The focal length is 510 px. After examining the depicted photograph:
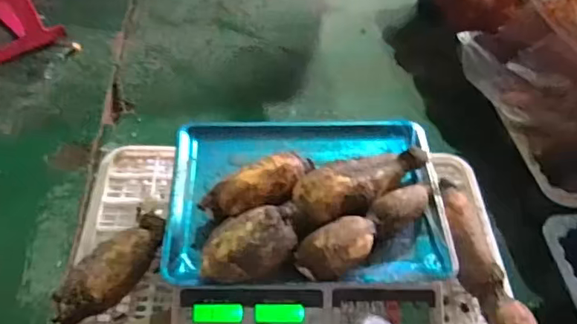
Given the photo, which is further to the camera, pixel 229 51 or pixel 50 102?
pixel 229 51

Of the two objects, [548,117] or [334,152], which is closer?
[334,152]

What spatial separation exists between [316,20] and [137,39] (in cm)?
56.6

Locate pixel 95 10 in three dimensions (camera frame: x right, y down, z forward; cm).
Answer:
(-74.4, -58.3, 197.7)

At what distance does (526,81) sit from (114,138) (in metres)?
0.97

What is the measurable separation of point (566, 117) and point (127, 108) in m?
1.05

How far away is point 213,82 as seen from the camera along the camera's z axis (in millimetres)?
1434

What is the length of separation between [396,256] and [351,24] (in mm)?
1179

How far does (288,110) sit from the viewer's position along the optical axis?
136.1 cm

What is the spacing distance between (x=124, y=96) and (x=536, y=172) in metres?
1.01

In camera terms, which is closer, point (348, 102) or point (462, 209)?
point (462, 209)

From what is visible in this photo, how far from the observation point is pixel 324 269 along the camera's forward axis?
0.55m

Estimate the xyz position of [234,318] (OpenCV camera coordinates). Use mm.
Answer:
(-63, 183, 600)

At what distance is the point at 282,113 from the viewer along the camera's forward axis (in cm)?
136.0

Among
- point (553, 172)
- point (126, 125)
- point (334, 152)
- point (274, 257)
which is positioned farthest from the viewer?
point (126, 125)

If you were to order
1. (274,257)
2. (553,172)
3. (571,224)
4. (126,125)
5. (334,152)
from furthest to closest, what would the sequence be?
(126,125)
(553,172)
(571,224)
(334,152)
(274,257)

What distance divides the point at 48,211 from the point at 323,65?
0.83 m

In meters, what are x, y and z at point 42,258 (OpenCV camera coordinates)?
(-0.497, 0.196, 1.038)

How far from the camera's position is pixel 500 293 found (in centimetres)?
65.2

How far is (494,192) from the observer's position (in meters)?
1.21

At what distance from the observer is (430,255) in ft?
1.98

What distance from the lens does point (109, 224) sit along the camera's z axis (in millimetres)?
735

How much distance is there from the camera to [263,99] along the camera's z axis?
1.40 meters
